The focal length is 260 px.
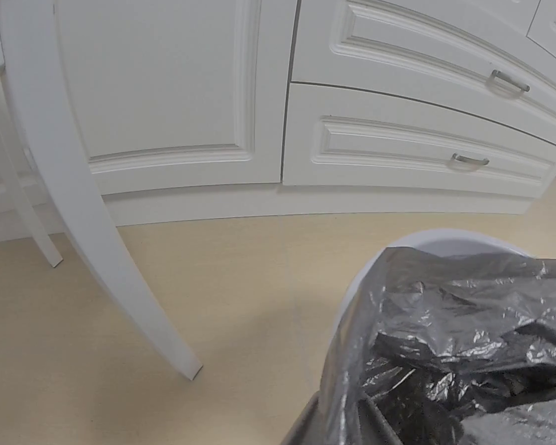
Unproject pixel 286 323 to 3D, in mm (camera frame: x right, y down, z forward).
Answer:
(10, 147, 363)

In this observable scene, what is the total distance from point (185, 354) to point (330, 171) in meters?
0.37

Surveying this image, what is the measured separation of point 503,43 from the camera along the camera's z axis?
29.0 centimetres

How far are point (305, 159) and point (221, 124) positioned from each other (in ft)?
0.49

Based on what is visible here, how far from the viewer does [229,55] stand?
1.088ft

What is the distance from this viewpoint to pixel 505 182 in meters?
0.51

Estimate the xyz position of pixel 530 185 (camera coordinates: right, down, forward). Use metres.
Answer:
(0.701, -0.137, 0.513)

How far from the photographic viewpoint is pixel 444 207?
0.57m

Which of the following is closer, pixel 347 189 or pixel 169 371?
pixel 169 371

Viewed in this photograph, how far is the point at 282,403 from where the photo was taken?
0.28m

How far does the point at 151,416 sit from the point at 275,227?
1.233 feet

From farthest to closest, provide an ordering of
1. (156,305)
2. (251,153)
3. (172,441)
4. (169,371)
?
1. (251,153)
2. (169,371)
3. (172,441)
4. (156,305)

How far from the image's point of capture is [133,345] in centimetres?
33.5

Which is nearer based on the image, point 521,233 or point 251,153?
point 251,153

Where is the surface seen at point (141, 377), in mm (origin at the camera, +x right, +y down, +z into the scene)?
(-195, 196, 300)

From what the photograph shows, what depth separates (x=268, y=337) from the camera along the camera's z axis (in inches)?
13.65

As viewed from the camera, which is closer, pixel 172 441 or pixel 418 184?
pixel 172 441

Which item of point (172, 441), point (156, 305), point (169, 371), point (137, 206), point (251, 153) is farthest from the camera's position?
point (137, 206)

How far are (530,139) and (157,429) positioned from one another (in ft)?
2.90

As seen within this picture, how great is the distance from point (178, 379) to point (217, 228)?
0.28 m

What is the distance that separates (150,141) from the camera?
0.40 meters

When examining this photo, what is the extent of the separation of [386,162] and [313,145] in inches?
5.87

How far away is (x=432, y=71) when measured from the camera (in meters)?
0.34
